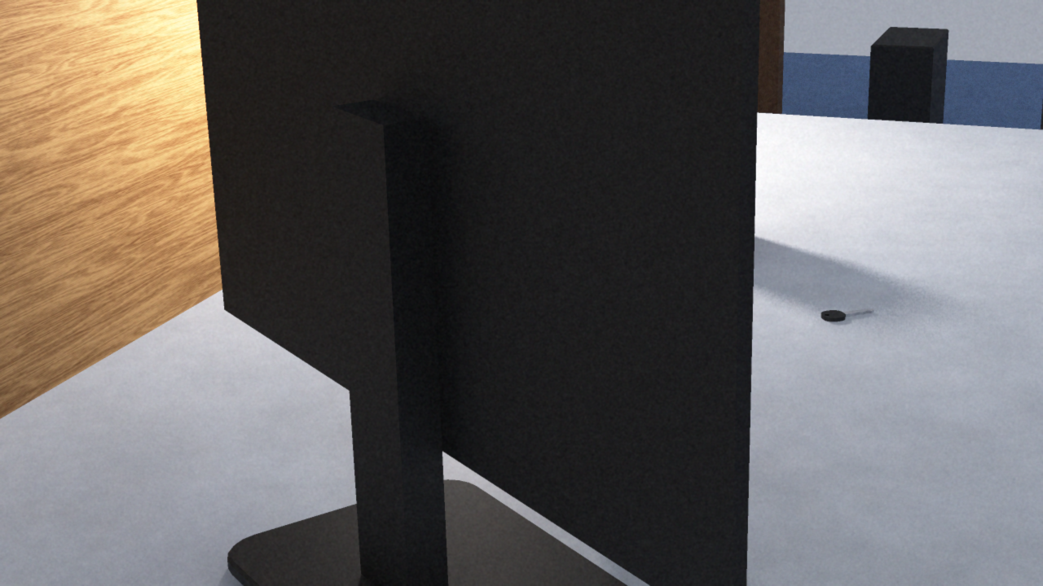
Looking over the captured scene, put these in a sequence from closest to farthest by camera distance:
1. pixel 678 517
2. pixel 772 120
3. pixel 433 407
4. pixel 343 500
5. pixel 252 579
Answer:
1. pixel 678 517
2. pixel 433 407
3. pixel 252 579
4. pixel 343 500
5. pixel 772 120

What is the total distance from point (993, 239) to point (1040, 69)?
161.98 inches

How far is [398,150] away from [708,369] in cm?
22.1

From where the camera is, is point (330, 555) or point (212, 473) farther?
point (212, 473)

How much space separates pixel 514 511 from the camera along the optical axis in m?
0.986

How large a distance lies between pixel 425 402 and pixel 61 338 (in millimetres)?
955

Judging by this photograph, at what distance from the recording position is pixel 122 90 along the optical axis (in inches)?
68.94

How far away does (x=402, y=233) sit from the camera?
0.808 m

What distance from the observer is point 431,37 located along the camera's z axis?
783 millimetres

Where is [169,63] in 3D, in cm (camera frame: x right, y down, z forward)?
(-39.8, -26.0, 182.7)

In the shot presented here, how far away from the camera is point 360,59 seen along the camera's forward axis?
849mm

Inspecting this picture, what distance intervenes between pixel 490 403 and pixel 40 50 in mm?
981

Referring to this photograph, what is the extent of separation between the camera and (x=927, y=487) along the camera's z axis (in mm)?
1026

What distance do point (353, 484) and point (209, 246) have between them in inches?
37.36

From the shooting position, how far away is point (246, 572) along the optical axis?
0.922 metres

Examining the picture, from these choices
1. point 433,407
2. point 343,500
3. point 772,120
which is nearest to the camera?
point 433,407

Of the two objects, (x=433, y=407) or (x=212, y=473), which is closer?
(x=433, y=407)

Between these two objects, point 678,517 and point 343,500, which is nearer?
point 678,517

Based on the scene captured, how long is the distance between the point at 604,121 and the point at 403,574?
310mm

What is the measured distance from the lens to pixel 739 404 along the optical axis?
64.3 centimetres

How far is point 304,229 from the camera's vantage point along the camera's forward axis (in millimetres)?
951

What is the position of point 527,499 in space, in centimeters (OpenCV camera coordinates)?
(0.3, 10.2, 79.5)

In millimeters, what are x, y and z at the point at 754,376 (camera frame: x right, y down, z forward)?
(174, 62, 1209)
